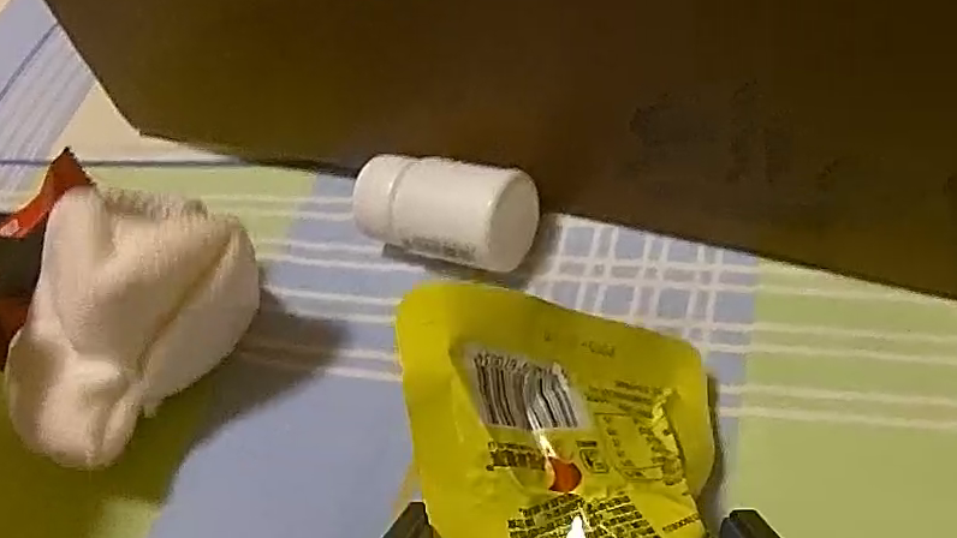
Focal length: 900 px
Estimate the small white bottle's real width, not how big it looks in the image. (in centimeters) Use a full sentence. Answer: Edge to edge, the small white bottle spans 2.6 cm.
The small white bottle length? (in centimeters) Use a full sentence. Answer: The actual length of the small white bottle is close to 5.2 cm.
Give me the depth of the barcode located at (522, 395). (in centimeters) Use a full sentence. Answer: Along the camera's viewing axis, the barcode located at (522, 395) is 13.6 cm out.
what is distance of the small white bottle to the camera
(in centimeters) Use a full sentence. Answer: The small white bottle is at a depth of 22.8 cm.
